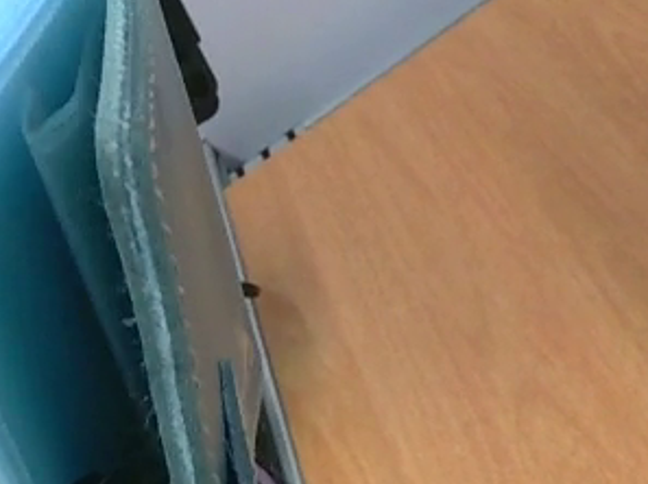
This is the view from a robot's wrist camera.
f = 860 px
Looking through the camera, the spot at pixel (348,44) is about 32.3 inches away.
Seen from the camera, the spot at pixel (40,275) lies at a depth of 3.1 inches.
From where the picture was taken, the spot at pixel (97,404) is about 3.4 inches away.
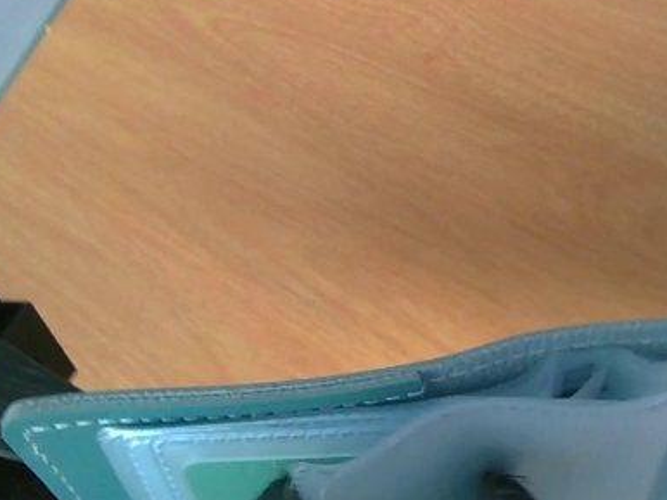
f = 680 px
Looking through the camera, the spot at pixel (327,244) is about 16.1 inches away.
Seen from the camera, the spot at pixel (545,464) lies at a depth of 3.5 inches.
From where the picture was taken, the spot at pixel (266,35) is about 18.6 inches away.
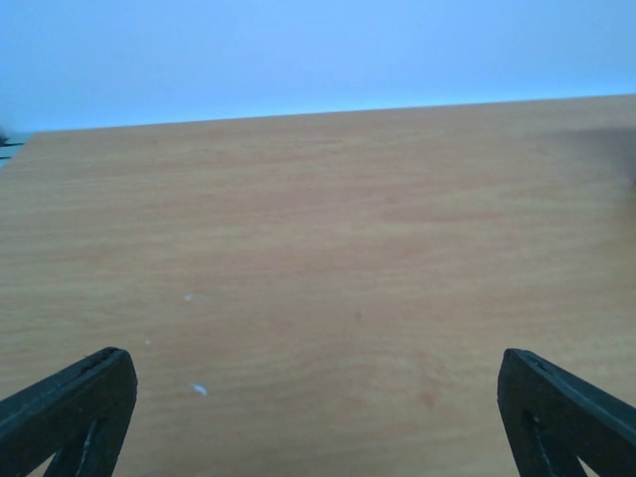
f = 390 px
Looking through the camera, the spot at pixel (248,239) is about 10.7 inches away.
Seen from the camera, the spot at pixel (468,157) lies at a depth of 13.8 inches.
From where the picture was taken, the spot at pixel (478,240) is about 10.5 inches away.
